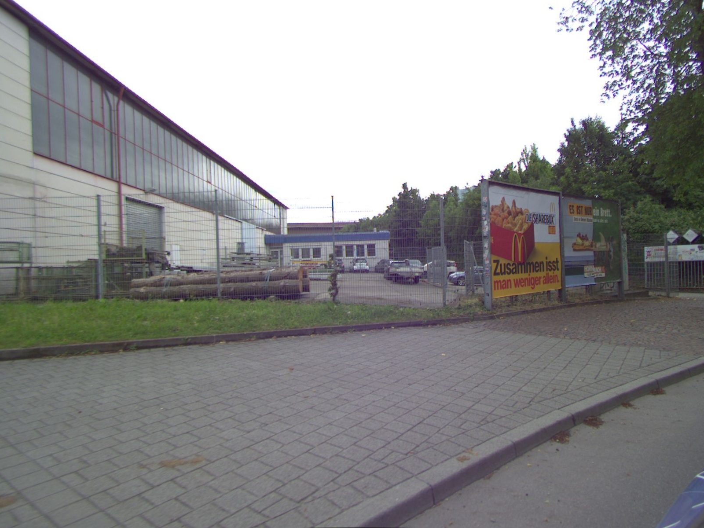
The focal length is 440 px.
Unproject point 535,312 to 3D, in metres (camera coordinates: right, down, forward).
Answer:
(4.44, 1.13, 10.50)

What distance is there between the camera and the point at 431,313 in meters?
9.10

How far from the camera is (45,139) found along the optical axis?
15.3m

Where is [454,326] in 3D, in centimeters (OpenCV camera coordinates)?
(199, 117, 844)

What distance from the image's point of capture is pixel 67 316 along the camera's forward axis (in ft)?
24.0

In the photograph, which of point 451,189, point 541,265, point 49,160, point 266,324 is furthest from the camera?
point 451,189

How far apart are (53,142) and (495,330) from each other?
1602 centimetres

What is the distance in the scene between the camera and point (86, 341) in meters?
6.26

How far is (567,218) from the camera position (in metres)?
12.4

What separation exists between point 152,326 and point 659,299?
1484 centimetres

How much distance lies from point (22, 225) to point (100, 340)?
412 inches

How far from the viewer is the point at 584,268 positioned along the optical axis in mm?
12909

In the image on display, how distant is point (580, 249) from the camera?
1274 cm

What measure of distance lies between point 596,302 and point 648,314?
2445 millimetres

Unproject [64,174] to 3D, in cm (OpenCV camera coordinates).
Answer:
(-1040, -312, 1597)

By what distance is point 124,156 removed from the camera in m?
20.3

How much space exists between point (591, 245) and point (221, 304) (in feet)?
35.8

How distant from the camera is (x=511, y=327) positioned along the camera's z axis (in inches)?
329

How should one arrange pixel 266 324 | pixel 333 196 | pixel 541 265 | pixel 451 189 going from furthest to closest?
pixel 451 189 > pixel 541 265 > pixel 333 196 > pixel 266 324

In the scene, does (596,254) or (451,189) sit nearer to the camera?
(596,254)

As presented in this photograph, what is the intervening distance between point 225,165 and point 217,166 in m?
2.10

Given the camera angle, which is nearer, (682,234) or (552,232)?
(552,232)

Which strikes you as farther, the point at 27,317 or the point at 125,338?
the point at 27,317
